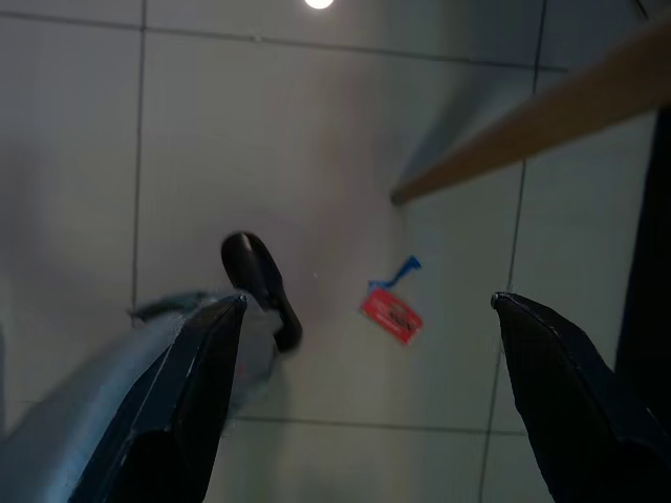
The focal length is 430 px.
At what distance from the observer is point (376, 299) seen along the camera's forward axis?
2.162 ft

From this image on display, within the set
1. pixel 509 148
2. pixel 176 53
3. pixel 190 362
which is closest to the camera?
pixel 190 362

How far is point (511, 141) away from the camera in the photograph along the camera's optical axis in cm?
31.0

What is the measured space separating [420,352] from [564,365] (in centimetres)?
62.2

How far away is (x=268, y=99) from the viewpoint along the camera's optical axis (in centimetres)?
60.4

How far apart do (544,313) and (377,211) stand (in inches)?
21.92

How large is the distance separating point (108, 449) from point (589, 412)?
7.6cm

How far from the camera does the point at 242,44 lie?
1.949ft

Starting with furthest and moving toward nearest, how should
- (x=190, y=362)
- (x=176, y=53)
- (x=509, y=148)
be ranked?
(x=176, y=53) → (x=509, y=148) → (x=190, y=362)

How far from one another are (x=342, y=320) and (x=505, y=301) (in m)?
0.562

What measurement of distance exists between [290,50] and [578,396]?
2.013 ft

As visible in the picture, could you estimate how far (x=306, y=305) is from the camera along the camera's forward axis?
649mm

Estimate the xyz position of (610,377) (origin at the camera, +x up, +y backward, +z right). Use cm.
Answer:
(-2.3, -7.3, 4.7)

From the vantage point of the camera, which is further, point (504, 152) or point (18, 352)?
point (18, 352)

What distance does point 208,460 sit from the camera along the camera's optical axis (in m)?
0.084

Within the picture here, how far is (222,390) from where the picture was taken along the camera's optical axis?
0.304ft

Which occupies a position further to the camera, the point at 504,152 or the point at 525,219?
the point at 525,219

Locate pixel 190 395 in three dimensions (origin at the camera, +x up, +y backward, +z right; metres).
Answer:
(-0.026, -0.073, -0.025)

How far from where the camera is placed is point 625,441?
63 mm

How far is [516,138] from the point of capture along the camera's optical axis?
302 mm

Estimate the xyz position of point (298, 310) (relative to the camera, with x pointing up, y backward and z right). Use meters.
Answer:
(-0.100, -0.649, -0.057)

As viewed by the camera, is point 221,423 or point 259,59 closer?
point 221,423

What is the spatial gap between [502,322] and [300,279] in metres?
0.547
